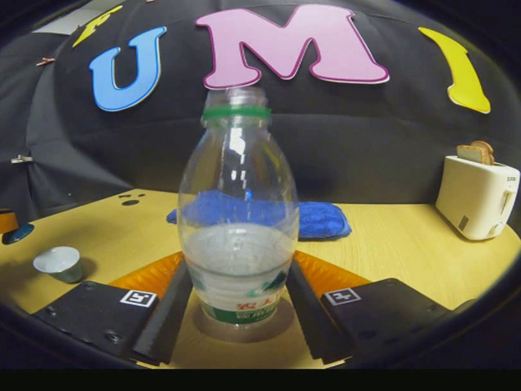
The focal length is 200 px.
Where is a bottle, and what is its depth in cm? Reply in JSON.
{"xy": [237, 211], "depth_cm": 8.7}
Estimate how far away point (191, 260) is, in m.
0.10
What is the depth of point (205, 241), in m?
0.09
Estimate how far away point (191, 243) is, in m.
0.09
